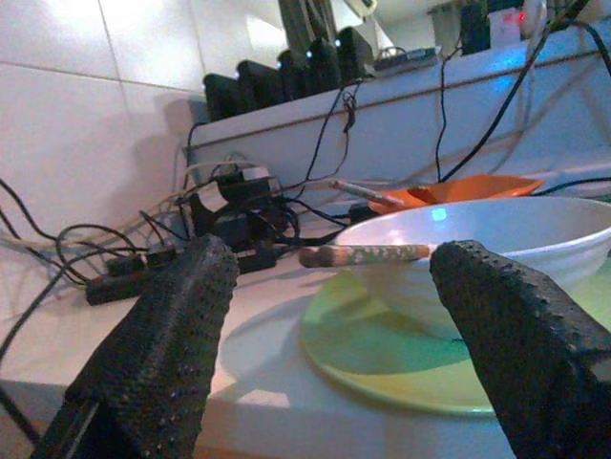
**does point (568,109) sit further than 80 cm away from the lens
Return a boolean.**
False

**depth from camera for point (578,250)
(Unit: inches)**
Point (578,250) sits about 6.2 in away.

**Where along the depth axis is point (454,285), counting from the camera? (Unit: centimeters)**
The depth is 9.5 cm.

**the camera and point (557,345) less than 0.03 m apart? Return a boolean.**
False

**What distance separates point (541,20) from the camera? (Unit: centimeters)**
Approximately 54.3 cm.

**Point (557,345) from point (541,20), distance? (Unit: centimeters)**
I'd say 64.5 cm.

